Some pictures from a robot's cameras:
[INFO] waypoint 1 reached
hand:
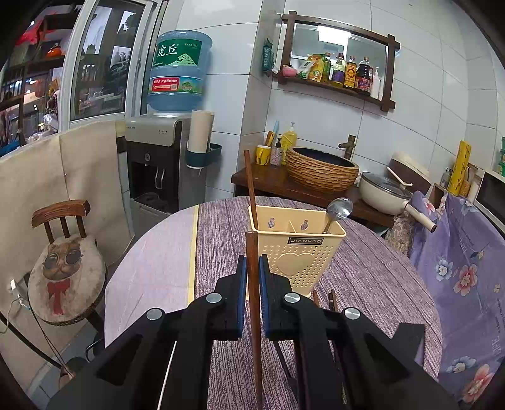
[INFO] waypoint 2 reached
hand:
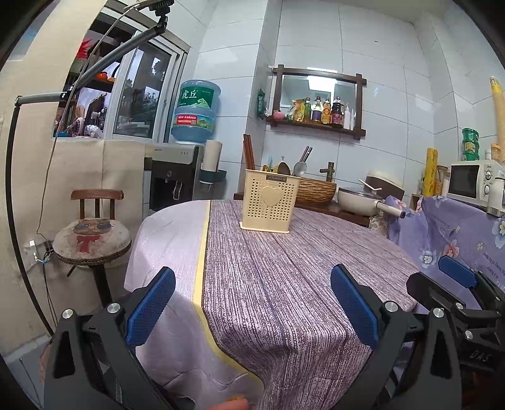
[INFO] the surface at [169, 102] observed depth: 1048 millimeters.
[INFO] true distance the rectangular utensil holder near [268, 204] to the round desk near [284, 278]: 231 millimeters.
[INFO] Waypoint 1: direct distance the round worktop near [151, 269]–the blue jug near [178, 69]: 716 millimeters.
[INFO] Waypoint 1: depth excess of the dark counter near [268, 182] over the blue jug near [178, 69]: 273 millimeters.
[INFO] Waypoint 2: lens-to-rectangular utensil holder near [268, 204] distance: 485 millimeters.
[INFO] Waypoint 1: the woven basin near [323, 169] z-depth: 756 millimeters.
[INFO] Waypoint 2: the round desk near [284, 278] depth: 290 millimeters.
